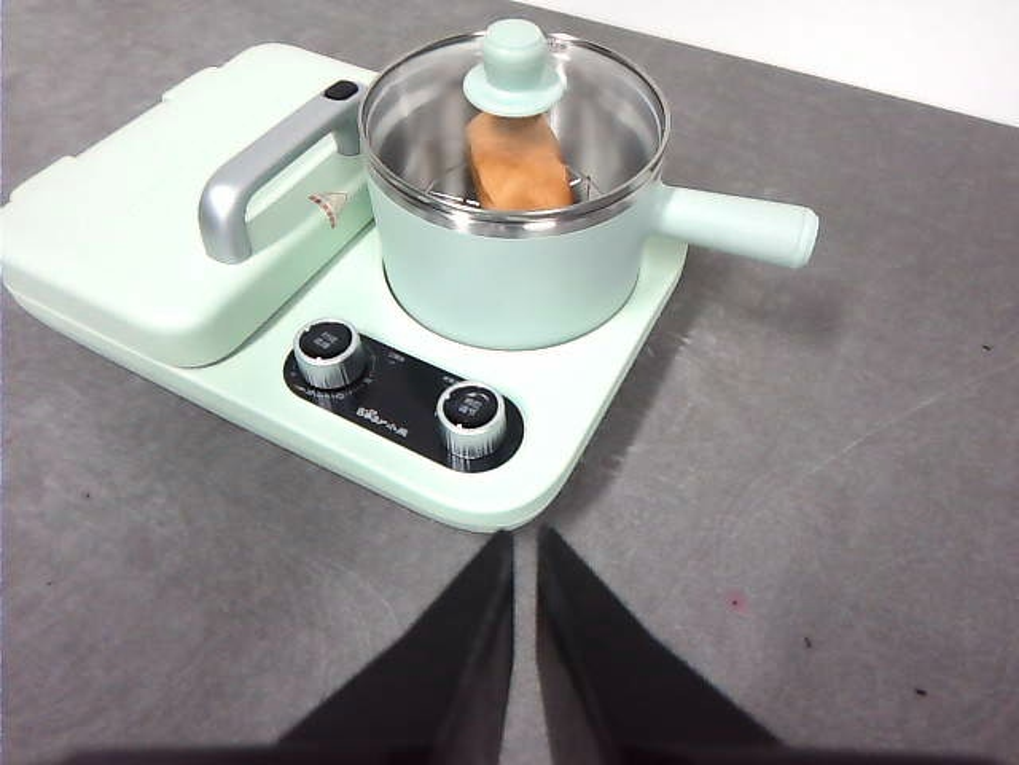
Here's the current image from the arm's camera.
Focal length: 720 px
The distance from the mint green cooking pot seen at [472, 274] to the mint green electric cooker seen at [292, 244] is 11.5 cm.
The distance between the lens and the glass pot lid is 38.9 cm.
